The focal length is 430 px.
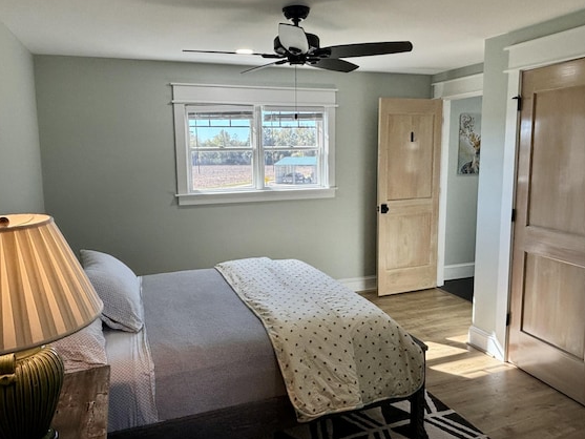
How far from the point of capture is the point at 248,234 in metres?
4.22

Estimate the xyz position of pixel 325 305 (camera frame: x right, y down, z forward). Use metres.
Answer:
(0.18, 0.48, 2.42)

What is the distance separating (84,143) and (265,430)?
2793 mm

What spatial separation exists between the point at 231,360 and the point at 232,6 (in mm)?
1877

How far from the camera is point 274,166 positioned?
14.1ft

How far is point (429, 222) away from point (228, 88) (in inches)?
101

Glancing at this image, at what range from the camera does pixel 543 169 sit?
283 centimetres

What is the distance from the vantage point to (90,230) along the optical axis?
3.72m

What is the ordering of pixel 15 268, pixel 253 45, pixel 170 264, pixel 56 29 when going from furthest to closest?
pixel 170 264 → pixel 253 45 → pixel 56 29 → pixel 15 268

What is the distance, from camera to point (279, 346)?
2.09 meters

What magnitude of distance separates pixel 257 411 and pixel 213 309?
631 millimetres

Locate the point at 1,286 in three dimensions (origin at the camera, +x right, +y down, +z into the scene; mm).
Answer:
(-730, 167, 1061)

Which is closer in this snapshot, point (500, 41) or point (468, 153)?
point (500, 41)

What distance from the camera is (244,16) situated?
2.53m

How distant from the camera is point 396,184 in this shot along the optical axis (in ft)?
14.9

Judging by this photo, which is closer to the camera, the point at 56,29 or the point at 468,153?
the point at 56,29

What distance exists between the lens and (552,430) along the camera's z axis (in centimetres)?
247

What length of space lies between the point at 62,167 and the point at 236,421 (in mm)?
2677

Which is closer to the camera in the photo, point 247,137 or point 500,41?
point 500,41

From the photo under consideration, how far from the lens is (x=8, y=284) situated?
1.07 metres

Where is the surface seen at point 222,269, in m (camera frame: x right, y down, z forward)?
(-0.53, 0.37, 3.20)

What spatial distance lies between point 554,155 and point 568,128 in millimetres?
188

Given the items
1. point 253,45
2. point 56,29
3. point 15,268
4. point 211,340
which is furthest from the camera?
point 253,45
